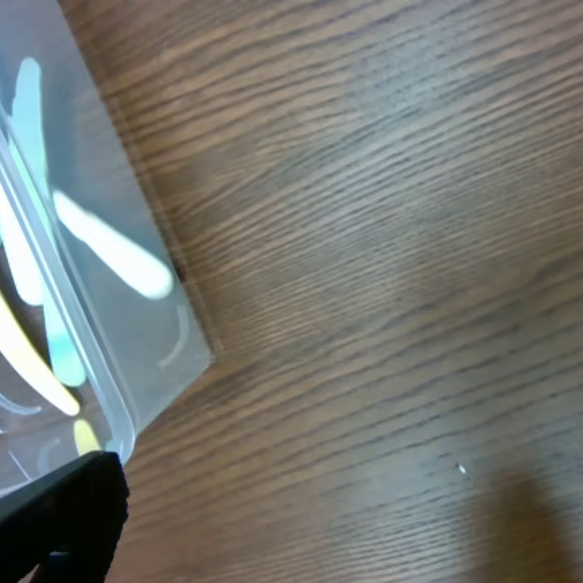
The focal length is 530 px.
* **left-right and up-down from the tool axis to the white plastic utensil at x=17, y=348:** left 0.204 m, down 0.086 m
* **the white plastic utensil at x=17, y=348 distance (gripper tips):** 0.290 m
